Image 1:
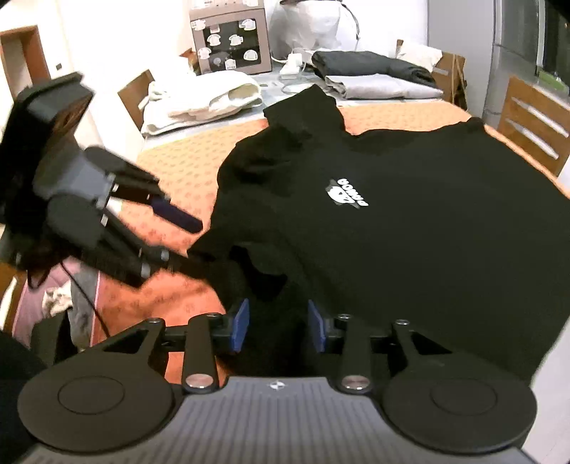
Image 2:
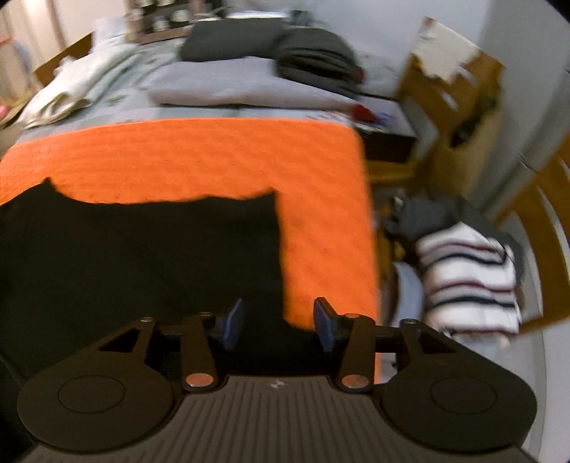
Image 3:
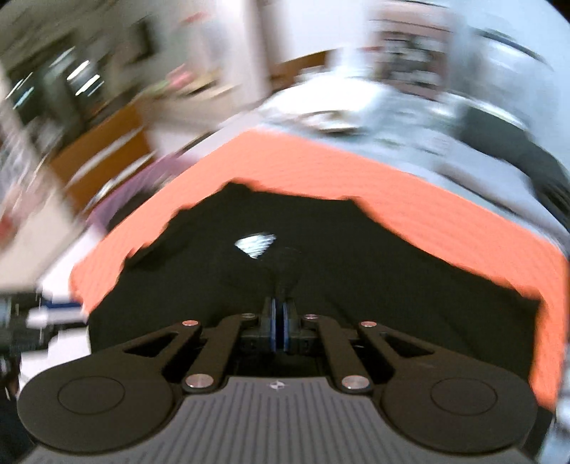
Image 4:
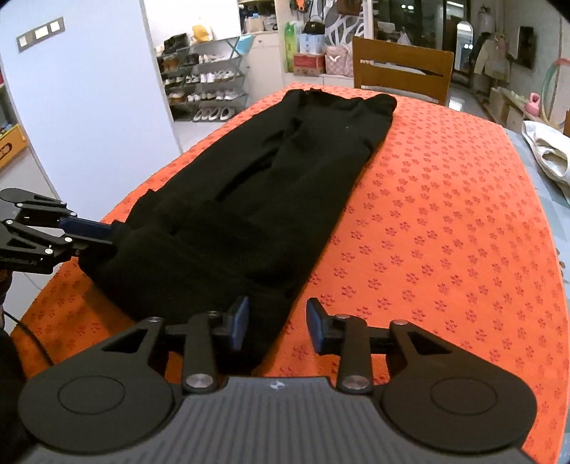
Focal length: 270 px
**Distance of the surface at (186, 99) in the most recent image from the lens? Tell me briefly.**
260.9 cm, roughly.

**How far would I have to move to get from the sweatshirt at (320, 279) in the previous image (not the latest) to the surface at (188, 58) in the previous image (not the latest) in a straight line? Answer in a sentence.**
The distance is about 368.2 cm.

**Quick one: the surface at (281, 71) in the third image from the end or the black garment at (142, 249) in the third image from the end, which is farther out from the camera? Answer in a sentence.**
The surface at (281, 71) in the third image from the end lies farther out.

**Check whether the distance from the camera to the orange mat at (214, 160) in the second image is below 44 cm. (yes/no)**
Yes

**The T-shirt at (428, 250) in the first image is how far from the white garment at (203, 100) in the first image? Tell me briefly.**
About 50.7 cm.

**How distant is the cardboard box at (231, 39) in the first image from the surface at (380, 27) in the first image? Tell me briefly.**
About 84.3 cm apart.

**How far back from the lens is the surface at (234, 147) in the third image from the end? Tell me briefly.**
30.9 cm or so.

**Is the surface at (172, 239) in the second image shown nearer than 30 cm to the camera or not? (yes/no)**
Yes

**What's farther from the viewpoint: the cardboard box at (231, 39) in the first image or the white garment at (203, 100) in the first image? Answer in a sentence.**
That would be the cardboard box.

